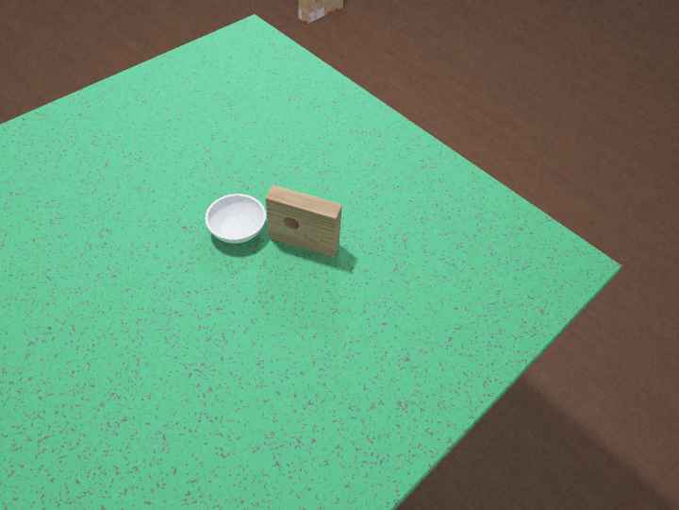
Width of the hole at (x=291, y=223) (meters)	0.023
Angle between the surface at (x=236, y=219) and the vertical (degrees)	88
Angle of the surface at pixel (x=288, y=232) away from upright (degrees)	1
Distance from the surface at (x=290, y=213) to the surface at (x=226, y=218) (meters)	0.123
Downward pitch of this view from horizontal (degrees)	53
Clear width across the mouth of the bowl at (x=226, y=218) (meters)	0.078
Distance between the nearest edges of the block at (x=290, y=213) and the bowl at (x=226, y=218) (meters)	0.006
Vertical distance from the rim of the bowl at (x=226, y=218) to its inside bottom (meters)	0.025
